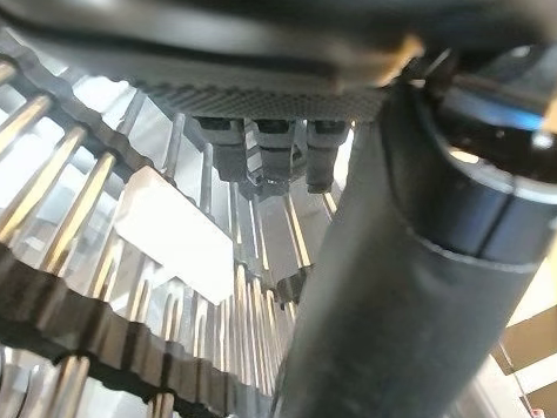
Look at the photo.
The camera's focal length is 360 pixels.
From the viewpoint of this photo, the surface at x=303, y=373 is 74 mm away.
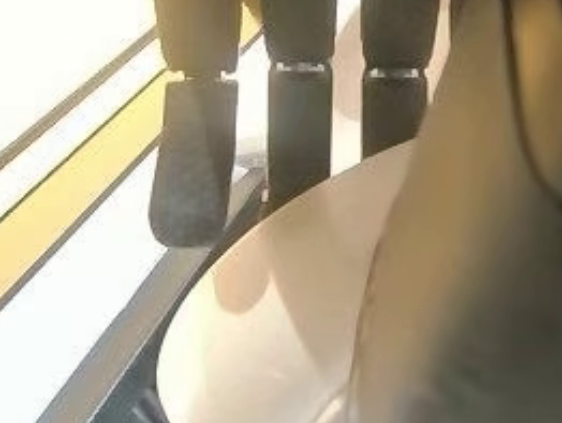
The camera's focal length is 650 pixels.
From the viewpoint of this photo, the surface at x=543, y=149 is 47 mm away.
